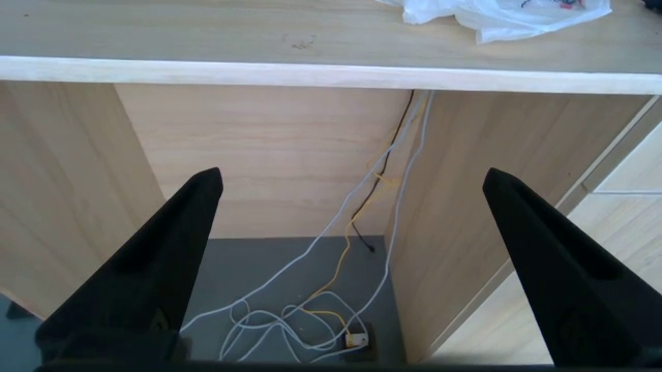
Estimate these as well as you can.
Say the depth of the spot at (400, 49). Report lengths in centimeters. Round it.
The range from the camera to the spot at (400, 49) is 28 cm.

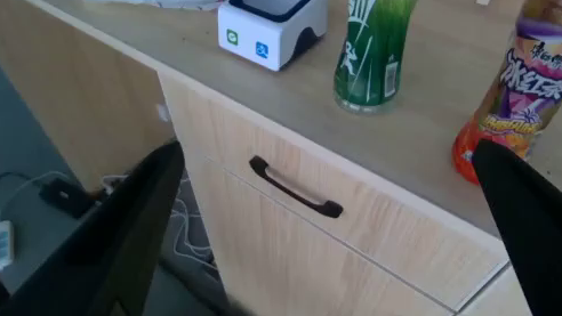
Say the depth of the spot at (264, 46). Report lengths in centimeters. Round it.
The range from the camera to the spot at (264, 46) is 44 cm.

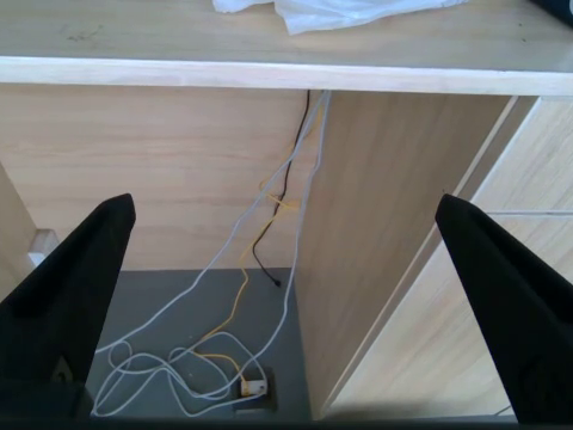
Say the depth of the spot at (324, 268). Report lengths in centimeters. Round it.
The range from the camera to the spot at (324, 268) is 91 cm.

